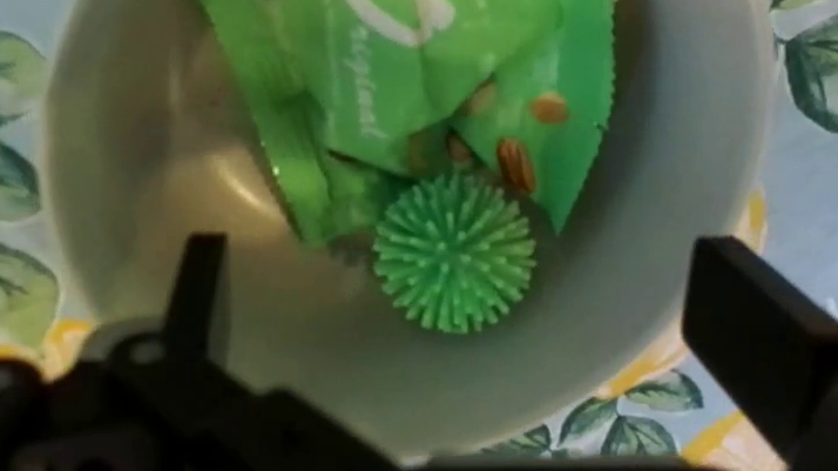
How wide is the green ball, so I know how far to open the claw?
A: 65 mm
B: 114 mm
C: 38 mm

C: 38 mm

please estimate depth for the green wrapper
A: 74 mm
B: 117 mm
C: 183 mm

C: 183 mm

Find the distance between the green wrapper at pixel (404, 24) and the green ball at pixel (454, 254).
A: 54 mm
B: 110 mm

A: 54 mm

